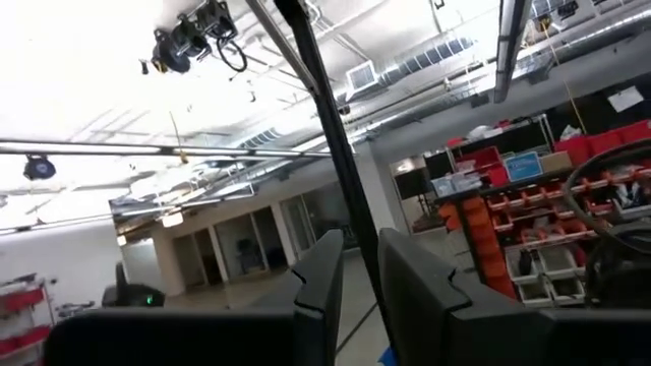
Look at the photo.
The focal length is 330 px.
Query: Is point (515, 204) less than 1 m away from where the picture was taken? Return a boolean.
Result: False
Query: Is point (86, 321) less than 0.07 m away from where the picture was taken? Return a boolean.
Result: True
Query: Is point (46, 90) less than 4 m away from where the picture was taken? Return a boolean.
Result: True
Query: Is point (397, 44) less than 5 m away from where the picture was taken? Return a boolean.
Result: True
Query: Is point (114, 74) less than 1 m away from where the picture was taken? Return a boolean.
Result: False
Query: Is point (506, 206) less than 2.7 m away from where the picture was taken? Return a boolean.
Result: True
